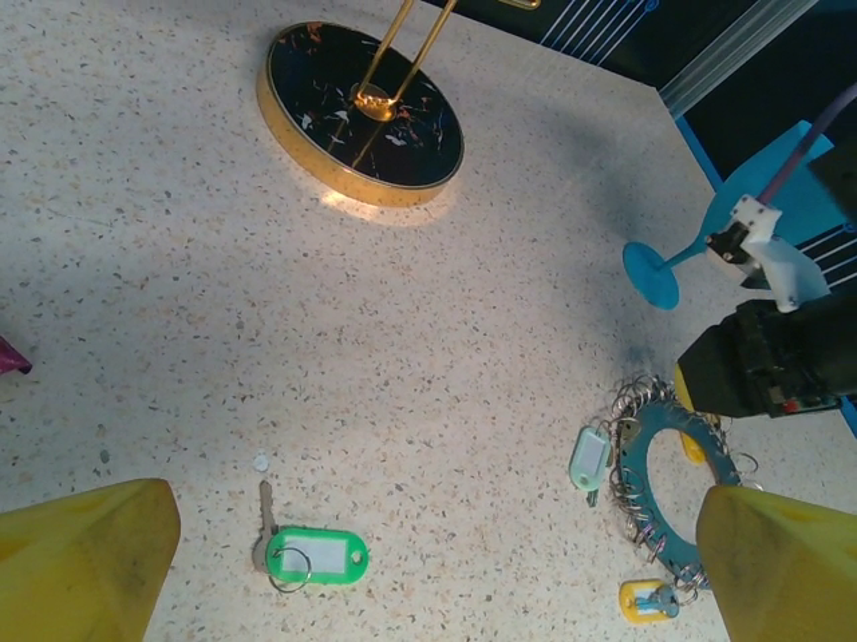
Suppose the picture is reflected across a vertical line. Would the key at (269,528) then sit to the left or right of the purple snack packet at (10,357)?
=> left
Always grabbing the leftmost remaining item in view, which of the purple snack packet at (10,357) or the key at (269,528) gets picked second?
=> the key
